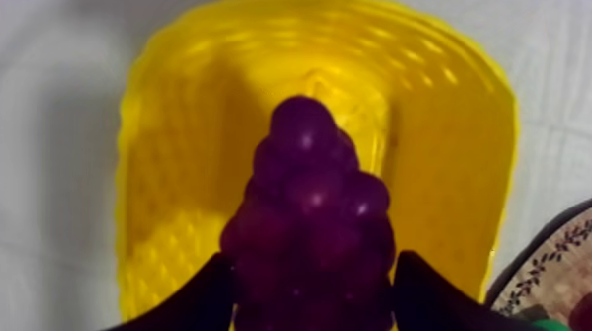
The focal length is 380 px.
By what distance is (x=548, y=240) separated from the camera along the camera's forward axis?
0.28m

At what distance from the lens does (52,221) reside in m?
0.29

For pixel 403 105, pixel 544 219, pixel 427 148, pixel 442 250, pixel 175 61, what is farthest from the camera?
pixel 544 219

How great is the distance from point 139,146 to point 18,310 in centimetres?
30.7

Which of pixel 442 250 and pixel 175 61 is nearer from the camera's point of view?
pixel 175 61

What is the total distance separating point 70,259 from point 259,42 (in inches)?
9.99

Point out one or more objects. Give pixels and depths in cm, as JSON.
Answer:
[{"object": "yellow basket", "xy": [449, 135], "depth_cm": 21.5}]

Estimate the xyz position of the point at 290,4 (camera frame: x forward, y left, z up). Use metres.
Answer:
(0.166, 0.003, 0.074)

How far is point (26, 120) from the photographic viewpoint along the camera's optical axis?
28.1 centimetres

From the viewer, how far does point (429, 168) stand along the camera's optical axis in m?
0.24

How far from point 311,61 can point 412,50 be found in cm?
8.2

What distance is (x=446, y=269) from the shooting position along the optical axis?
8.19 inches

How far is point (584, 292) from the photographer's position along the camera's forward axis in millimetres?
293

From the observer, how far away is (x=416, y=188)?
251mm

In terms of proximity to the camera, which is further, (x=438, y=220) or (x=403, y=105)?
(x=403, y=105)

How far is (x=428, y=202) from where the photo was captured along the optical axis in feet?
0.78

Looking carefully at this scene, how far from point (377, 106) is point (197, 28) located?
0.15 m

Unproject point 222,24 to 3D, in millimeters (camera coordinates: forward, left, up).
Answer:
(180, 37, 71)
